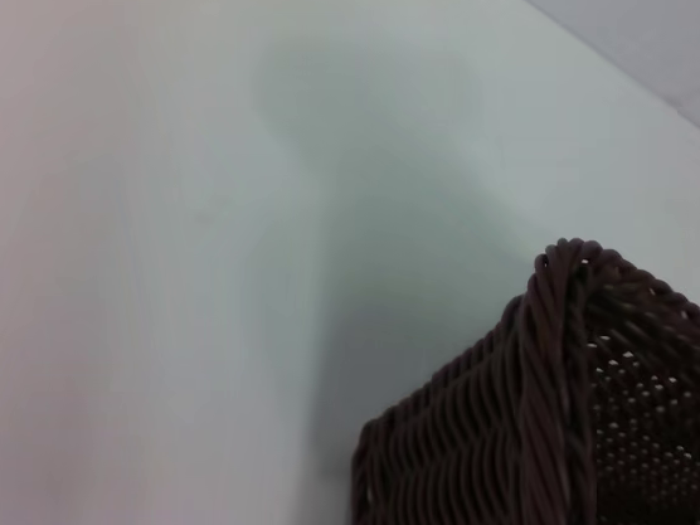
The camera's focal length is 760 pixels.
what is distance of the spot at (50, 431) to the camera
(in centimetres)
The spot at (50, 431) sits about 20.8 centimetres away.

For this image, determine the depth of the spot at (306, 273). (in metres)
Depth: 0.280 metres.

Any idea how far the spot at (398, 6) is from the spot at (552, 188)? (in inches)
Approximately 4.8 inches.

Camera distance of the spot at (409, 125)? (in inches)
The spot at (409, 125) sits about 13.7 inches away.

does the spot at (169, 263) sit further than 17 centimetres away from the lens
yes

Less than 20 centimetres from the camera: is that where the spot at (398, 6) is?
no

